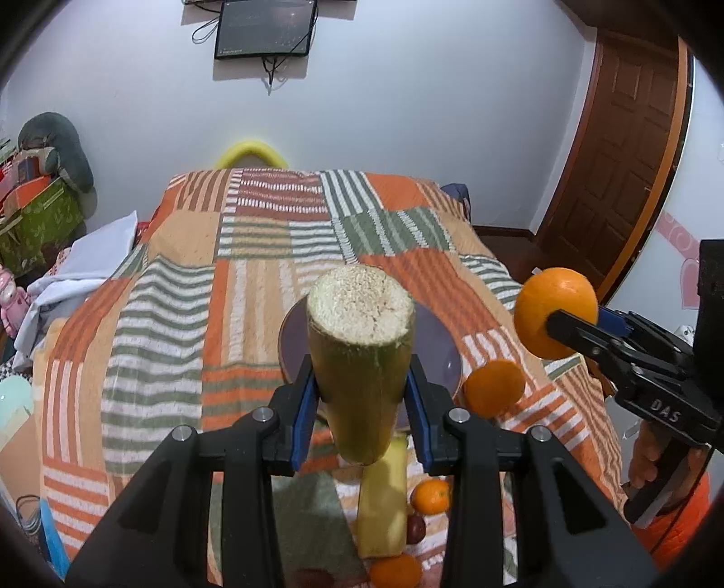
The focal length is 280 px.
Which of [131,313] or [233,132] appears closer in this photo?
[131,313]

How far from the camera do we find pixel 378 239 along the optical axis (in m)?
0.465

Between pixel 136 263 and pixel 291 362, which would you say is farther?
pixel 136 263

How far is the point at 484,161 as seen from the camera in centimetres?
146.3

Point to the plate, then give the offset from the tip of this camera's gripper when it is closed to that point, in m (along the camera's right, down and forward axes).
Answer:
(441, 357), offset (0.087, 0.037, 0.163)

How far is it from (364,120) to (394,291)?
1.328 meters

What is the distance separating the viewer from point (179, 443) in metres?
0.056

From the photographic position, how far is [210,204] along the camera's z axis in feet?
1.373

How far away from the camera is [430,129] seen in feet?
4.082

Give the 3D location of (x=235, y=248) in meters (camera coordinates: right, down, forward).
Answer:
(-0.193, -0.065, 0.388)

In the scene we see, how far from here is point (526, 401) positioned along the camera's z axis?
10.84 inches

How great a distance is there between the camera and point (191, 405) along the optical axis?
0.666 feet

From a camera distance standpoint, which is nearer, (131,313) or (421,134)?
(131,313)

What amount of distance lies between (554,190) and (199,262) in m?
2.289

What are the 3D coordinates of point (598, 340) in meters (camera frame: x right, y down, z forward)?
(0.129, 0.027, 0.111)

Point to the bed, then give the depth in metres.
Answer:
(180, 326), 0.267 metres

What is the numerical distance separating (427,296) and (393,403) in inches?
11.80

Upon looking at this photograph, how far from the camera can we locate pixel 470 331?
0.342 meters

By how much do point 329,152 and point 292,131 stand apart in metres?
0.213
